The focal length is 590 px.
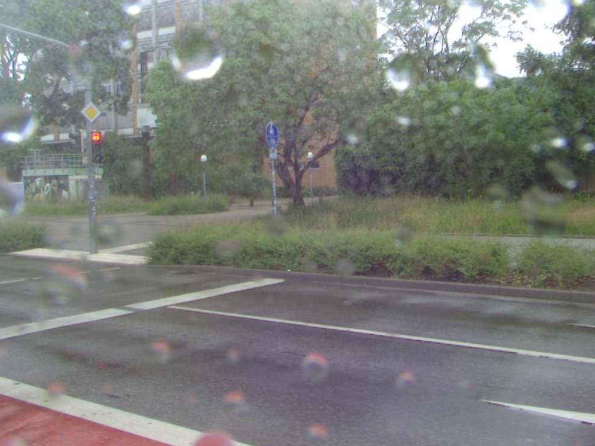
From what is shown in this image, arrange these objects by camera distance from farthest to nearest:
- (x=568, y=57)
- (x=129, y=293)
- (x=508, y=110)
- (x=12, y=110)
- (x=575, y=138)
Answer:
(x=12, y=110), (x=575, y=138), (x=508, y=110), (x=129, y=293), (x=568, y=57)

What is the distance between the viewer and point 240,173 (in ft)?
156

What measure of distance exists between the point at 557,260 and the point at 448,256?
69.1 inches

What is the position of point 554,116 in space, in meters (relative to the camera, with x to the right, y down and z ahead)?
(11.41, -4.52, 25.29)

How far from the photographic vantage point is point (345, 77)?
962 inches

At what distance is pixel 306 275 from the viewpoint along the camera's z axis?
35.1 feet

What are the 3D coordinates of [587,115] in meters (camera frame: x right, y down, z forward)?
(12.78, -4.54, 24.95)

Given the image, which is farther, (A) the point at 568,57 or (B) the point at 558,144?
(B) the point at 558,144

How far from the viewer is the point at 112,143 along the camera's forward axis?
48.4 m

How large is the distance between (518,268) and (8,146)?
155 ft

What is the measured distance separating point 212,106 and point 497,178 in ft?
36.5

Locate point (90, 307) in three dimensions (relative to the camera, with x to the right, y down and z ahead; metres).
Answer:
(-2.89, 1.13, 8.48)

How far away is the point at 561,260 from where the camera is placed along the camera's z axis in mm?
8754

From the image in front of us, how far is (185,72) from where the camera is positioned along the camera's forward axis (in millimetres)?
19376

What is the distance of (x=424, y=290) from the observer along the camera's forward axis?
9.27 metres

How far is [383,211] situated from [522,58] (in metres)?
10.8

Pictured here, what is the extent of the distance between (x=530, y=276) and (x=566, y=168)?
59.1ft

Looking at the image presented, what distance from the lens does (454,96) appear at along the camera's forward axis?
21.5 m

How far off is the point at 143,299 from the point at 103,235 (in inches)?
495

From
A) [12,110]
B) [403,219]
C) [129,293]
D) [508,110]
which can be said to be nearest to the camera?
[129,293]

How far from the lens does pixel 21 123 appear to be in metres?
43.5

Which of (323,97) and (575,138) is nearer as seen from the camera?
(323,97)

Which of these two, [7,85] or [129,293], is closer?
[129,293]
